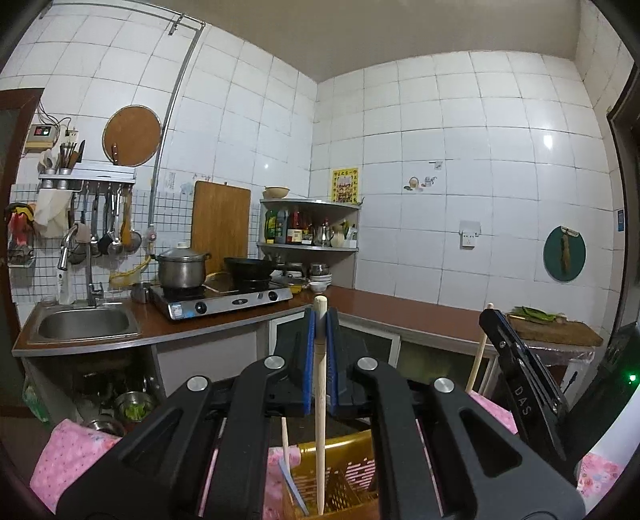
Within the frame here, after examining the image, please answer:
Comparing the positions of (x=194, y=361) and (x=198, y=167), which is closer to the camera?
(x=194, y=361)

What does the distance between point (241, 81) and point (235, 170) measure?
2.389 feet

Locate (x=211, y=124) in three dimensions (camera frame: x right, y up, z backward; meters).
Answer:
(-0.709, 0.856, -1.341)

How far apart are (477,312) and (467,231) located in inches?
20.42

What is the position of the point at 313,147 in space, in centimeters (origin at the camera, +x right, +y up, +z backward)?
(-5.6, 99.2, -212.8)

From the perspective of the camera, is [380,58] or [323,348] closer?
[323,348]

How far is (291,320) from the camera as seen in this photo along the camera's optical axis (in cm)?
129.0

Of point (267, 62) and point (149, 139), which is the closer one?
point (149, 139)

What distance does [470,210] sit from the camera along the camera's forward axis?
135.3 centimetres

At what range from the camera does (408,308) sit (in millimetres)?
1403

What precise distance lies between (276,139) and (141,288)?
4.770 feet

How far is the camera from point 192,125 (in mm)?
1235

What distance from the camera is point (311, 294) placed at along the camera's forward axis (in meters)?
1.628

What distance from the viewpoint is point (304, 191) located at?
2119 millimetres

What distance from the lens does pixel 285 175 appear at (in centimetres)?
192.3

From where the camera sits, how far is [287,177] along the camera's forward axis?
1952 millimetres

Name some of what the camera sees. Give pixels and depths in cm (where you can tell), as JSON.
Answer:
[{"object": "stove", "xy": [224, 300], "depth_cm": 103.4}, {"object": "chopstick", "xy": [320, 400]}, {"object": "yellow basket", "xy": [348, 452], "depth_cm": 22.6}]

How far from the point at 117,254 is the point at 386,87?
2.205 meters
